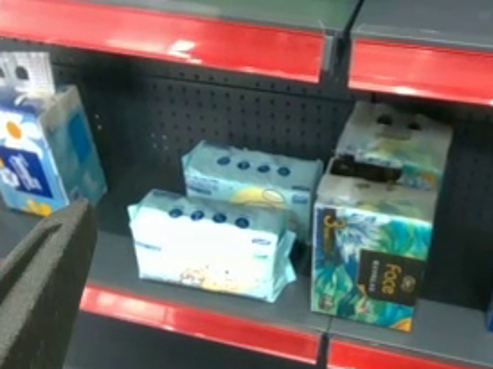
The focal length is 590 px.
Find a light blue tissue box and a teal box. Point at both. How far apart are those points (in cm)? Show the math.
Light blue tissue box: pixel (211, 243), depth ≈ 73.1 cm
Teal box: pixel (26, 125), depth ≈ 76.8 cm
Offset across the image ≈ 29.2 cm
Depth offset = 76.8 − 73.1 = 3.7 cm
Total distance = √(offset across the image² + depth offset²) = √(29.2² + 3.7²) = 29.4 cm
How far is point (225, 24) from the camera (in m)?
0.491
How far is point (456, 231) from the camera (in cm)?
88.3
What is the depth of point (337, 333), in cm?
73.6
